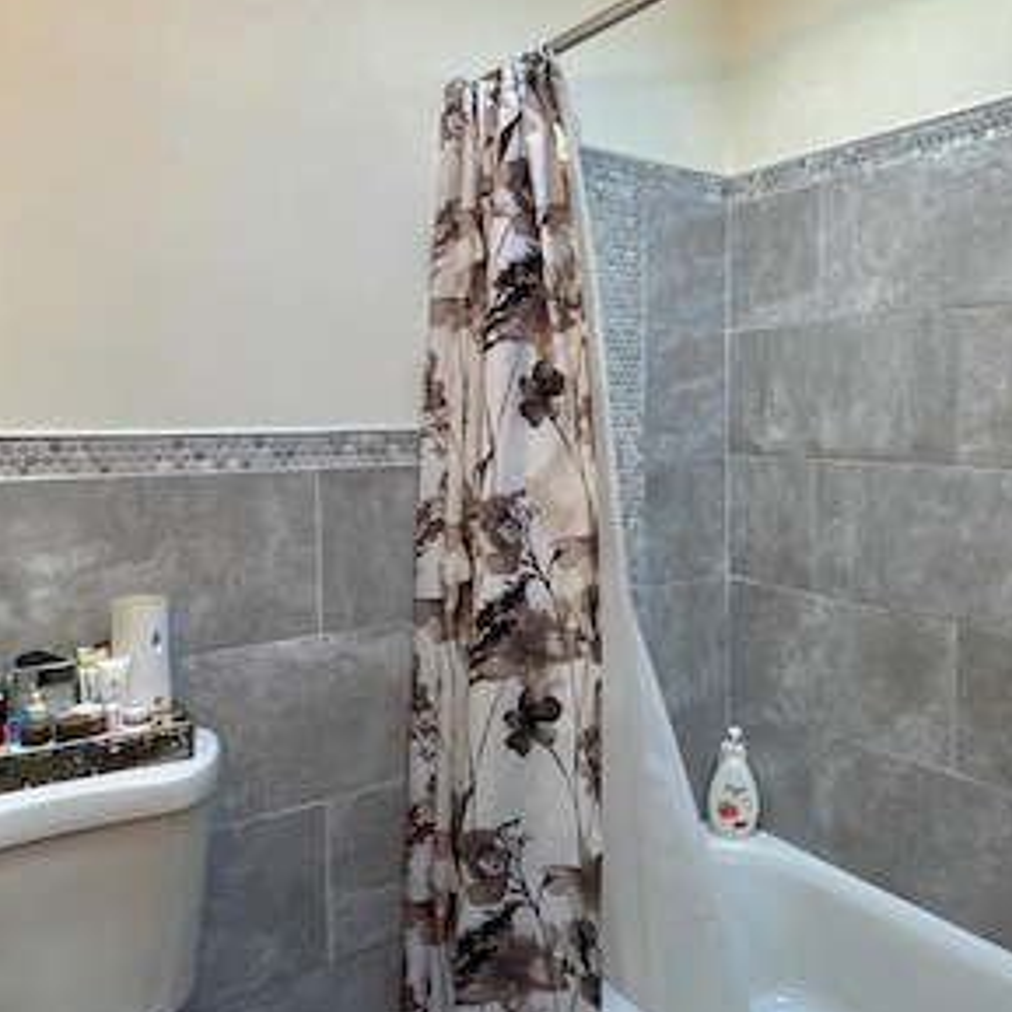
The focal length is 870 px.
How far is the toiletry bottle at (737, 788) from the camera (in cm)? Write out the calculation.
Endpoints: (734, 725), (733, 838)
Physical size ≈ 24.5 cm
Size in pixels = √((734 - 733)² + (838 - 725)²) = 113 px
Distance = focal length · physical size / size in pixels = 870 · 24.5 / 113 = 188.6 cm
